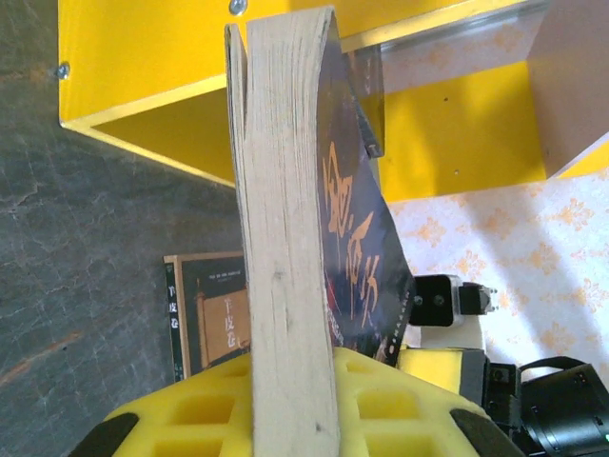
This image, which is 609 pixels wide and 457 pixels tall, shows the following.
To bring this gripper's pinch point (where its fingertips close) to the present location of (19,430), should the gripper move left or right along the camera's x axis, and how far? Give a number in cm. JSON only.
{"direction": "left", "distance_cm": 15.3}

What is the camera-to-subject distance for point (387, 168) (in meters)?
0.67

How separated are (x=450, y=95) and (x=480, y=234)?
26.3 centimetres

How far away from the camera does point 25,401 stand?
0.675 ft

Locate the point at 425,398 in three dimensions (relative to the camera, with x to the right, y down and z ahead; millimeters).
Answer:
(23, 30, 67)

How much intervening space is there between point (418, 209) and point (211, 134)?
488mm

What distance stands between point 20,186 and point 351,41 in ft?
0.67

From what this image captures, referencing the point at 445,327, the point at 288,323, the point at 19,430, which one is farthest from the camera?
the point at 445,327

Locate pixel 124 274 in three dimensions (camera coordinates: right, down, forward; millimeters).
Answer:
(-133, 34, 282)

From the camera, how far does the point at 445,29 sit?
2.438 feet

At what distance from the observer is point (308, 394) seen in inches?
2.32

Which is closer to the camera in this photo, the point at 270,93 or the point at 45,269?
the point at 270,93

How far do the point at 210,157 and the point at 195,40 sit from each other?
0.617 ft

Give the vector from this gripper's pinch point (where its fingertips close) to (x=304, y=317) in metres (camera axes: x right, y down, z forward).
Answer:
(0.000, -0.020, -0.031)

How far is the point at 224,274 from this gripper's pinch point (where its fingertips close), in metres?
0.30

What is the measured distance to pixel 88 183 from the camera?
0.26m

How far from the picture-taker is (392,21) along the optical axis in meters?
0.17

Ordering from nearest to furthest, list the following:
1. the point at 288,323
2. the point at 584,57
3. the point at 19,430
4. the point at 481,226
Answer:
the point at 288,323 → the point at 19,430 → the point at 584,57 → the point at 481,226

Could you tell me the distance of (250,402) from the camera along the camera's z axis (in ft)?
0.21

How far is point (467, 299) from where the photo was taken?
0.30 meters

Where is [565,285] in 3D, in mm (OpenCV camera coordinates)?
(468, 98, 653)

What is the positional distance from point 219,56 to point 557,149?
500 mm

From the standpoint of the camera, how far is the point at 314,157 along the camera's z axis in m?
0.07

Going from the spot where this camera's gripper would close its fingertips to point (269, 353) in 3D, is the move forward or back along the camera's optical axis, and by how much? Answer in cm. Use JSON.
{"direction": "back", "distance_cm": 3.2}

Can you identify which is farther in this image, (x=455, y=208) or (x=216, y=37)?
(x=455, y=208)

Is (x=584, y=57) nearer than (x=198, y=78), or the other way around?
(x=198, y=78)

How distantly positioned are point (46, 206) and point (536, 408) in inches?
14.87
